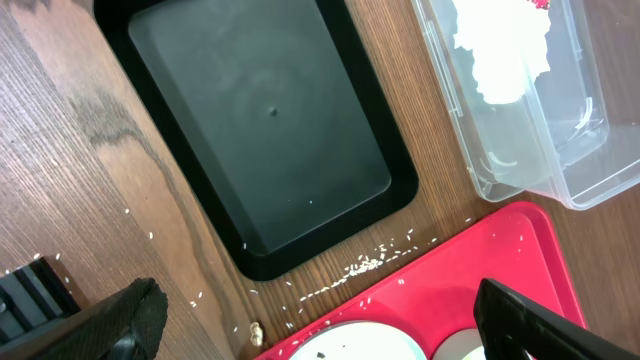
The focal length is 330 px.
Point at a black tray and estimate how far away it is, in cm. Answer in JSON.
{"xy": [256, 84], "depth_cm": 30.5}
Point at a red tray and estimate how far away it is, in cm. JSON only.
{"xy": [505, 250], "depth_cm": 38.9}
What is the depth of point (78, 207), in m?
0.288
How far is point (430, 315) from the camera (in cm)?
37.8
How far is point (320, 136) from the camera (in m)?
0.324
